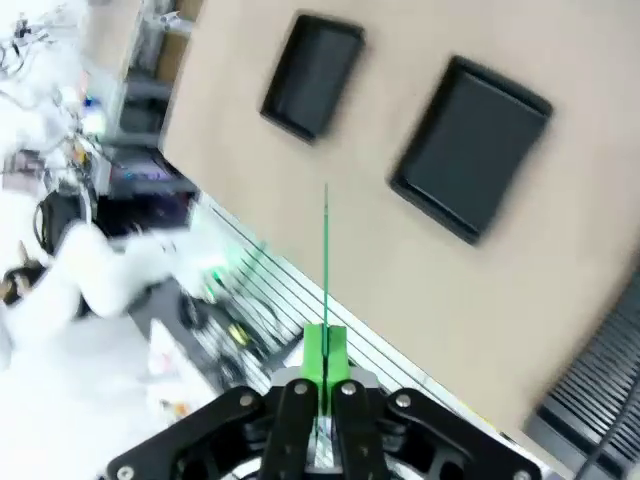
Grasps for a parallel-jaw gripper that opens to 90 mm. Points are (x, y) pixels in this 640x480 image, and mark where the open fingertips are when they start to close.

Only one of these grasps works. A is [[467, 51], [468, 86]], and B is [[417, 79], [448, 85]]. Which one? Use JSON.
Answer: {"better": "A", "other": "off_balance"}

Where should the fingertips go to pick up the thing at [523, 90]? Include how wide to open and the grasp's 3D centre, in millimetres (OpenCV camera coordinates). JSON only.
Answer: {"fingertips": [[403, 142], [433, 150]], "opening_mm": 44, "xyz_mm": [124, -130, 430]}

